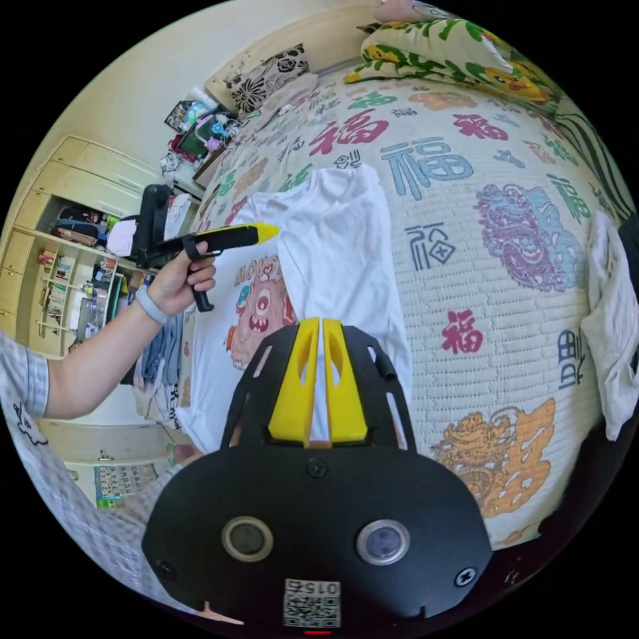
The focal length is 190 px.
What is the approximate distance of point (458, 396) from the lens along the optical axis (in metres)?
0.184

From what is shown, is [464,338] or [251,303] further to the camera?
[251,303]

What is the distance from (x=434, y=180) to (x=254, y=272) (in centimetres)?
41.5

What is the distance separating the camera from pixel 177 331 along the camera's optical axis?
2.047 ft

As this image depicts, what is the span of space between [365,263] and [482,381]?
0.763 feet

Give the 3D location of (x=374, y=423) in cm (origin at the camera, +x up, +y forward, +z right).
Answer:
(-3.6, 6.1, 1.9)

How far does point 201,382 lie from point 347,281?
51.9 centimetres

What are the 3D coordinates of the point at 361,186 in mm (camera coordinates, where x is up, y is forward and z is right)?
(264, 297, 75)

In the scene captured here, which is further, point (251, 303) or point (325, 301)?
point (251, 303)

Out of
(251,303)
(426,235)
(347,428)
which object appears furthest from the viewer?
(251,303)

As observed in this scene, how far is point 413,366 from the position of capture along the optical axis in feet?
0.725

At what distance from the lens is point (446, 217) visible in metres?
0.215

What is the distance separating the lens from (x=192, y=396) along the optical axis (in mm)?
516

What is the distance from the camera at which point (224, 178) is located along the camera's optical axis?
2.585ft

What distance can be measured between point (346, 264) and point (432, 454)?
0.994ft

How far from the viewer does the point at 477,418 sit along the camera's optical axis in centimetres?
16.5

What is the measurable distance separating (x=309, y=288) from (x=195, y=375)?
19.62 inches

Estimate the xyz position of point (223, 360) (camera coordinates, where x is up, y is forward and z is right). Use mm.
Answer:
(-89, 431, -248)

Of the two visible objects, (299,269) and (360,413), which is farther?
(299,269)

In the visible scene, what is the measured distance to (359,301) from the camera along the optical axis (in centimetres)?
27.1

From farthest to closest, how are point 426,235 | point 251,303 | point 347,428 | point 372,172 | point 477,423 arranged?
point 251,303
point 372,172
point 426,235
point 477,423
point 347,428

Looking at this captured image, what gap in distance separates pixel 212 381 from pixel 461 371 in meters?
0.555

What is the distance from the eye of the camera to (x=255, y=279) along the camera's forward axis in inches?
16.05
